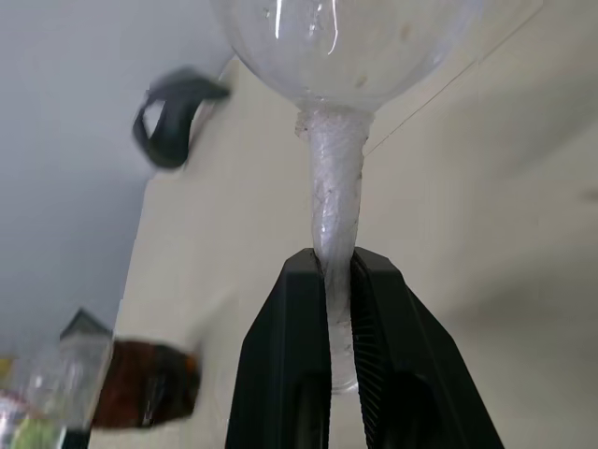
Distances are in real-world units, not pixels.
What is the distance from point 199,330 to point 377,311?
0.324 m

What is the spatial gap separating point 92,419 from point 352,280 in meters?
0.259

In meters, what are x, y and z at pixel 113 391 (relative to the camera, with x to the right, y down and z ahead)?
(-0.132, 0.122, 0.264)

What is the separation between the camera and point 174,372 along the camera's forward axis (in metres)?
0.305

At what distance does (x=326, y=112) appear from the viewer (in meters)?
0.084

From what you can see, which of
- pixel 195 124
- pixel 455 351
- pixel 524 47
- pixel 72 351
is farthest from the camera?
pixel 195 124

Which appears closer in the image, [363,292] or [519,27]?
[363,292]

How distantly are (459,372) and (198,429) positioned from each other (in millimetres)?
309

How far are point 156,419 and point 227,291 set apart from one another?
11.6 centimetres

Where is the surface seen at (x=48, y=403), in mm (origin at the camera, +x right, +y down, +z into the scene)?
(-166, 121, 244)

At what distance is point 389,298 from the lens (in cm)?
7.1

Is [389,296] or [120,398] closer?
[389,296]

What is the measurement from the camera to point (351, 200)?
84mm

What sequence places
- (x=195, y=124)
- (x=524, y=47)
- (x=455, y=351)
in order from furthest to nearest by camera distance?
1. (x=195, y=124)
2. (x=524, y=47)
3. (x=455, y=351)

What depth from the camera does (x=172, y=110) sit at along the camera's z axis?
1.780 feet

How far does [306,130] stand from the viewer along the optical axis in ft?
0.286

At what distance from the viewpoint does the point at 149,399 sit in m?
0.283

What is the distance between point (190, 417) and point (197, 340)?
67 millimetres

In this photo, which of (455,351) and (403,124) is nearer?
(455,351)

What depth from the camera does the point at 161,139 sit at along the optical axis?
55.9 centimetres

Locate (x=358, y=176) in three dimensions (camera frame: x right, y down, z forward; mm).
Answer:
(15, -11, 85)

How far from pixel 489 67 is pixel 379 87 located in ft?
0.434

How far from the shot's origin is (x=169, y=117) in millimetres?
549
